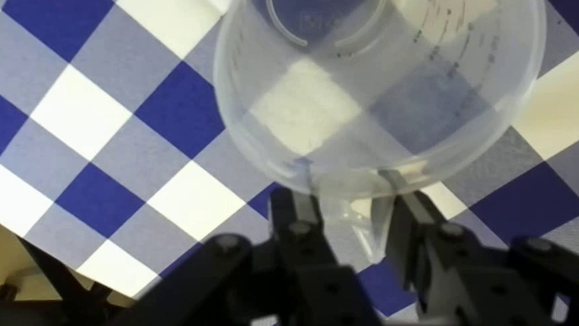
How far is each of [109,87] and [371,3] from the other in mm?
139

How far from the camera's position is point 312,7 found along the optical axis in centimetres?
21.6

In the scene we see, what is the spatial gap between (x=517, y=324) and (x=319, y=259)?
0.137 feet

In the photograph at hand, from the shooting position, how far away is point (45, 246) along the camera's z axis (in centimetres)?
31.6

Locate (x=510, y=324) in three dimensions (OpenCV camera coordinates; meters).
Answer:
(0.039, 0.029, 0.092)

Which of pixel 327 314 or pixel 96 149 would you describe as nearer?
pixel 327 314

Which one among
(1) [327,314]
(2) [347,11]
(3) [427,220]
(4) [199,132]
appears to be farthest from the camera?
(4) [199,132]

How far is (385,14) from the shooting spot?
21.0 cm

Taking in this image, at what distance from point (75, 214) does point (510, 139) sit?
0.254 meters

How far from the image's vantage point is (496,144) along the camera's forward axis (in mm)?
259

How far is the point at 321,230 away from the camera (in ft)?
0.433

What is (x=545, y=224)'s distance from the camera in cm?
28.5

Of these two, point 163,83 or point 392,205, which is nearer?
point 392,205

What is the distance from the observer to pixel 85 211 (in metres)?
0.298

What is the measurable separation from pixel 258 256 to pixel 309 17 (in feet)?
0.428

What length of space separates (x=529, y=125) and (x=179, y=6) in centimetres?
18.2

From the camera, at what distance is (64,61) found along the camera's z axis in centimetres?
24.4

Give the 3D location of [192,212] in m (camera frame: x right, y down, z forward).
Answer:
(-0.059, 0.030, 0.295)

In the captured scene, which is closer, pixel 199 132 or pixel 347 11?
pixel 347 11

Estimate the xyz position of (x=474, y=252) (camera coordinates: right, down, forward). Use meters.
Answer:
(0.045, 0.022, 0.123)

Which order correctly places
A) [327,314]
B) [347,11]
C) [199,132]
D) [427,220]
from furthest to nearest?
[199,132] > [347,11] > [427,220] > [327,314]

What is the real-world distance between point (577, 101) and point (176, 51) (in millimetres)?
195

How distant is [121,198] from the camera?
0.954 ft
